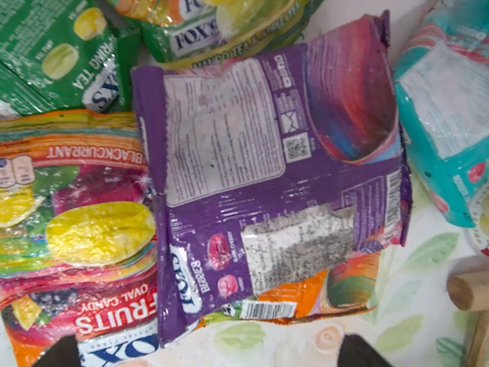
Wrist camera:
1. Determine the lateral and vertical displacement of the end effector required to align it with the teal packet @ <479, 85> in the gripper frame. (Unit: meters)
right by 0.155m, up by 0.051m
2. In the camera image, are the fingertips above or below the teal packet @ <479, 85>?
below
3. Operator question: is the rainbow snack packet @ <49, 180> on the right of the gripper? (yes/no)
no
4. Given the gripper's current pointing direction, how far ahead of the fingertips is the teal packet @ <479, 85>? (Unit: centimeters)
12.0cm
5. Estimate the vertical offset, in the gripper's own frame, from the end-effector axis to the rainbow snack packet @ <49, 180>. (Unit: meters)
up by 0.023m
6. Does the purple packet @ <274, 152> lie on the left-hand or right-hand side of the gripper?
right
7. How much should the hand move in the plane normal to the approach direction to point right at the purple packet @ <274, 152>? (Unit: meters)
right by 0.029m, up by 0.031m
